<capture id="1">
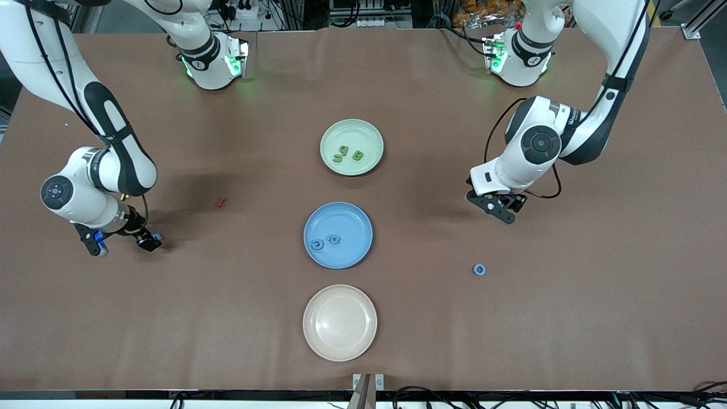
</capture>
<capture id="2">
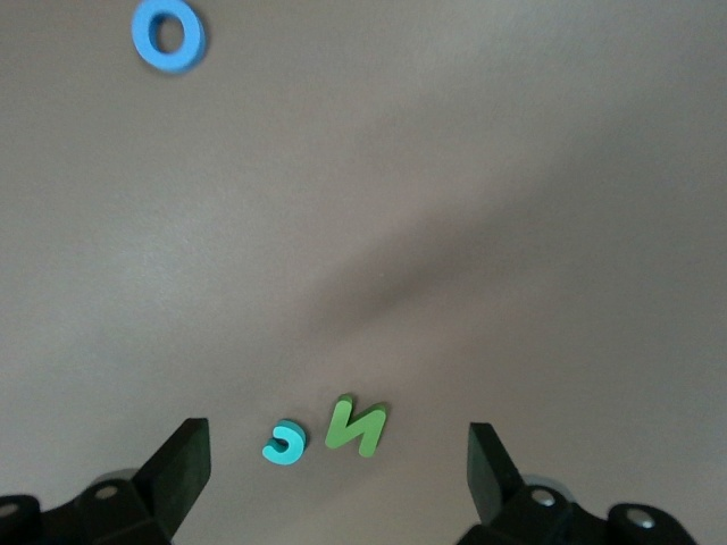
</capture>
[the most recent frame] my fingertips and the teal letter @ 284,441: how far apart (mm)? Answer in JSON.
{"value_mm": 114}

